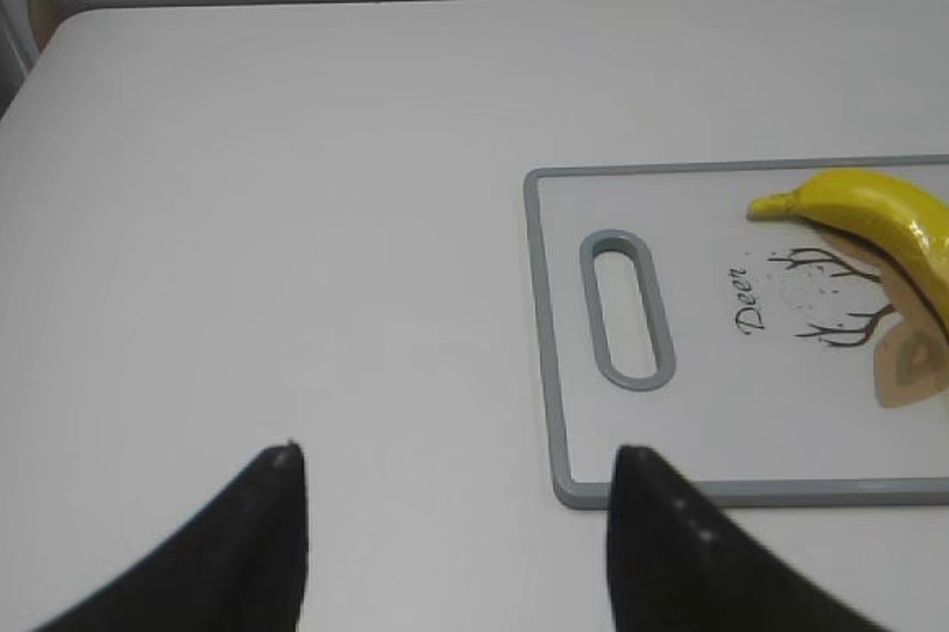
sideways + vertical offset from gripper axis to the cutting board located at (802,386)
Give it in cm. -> right: 17.5 cm, then down: 11.2 cm
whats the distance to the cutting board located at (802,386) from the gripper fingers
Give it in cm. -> 33.4 cm
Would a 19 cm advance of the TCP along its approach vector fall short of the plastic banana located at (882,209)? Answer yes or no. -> yes
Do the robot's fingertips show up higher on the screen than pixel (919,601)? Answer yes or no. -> yes
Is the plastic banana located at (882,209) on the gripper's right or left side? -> right
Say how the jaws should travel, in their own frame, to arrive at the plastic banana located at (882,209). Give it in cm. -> right: 23.4 cm, then down: 3.9 cm, then forward: 32.9 cm
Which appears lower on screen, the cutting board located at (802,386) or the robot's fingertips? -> the robot's fingertips
